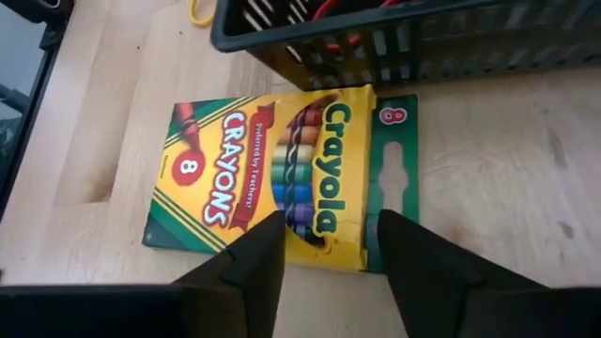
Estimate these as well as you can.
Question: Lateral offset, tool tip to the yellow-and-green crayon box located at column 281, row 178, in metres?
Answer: 0.018 m left

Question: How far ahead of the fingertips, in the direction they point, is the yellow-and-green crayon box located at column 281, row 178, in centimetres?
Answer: approximately 1.2 cm

